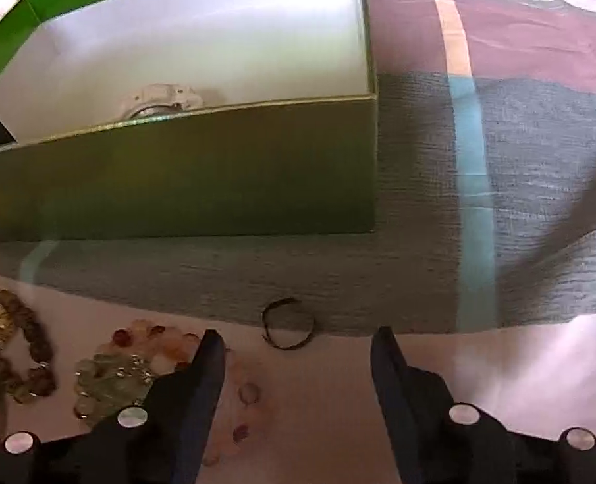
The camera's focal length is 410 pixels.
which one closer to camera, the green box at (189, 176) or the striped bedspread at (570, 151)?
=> the green box
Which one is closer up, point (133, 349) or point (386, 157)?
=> point (133, 349)
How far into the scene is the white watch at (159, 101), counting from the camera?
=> roughly 6.6 inches
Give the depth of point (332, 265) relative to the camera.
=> roughly 6.2 inches
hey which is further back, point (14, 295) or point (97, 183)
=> point (14, 295)
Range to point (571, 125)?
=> roughly 7.0 inches
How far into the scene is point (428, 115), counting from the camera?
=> roughly 7.5 inches
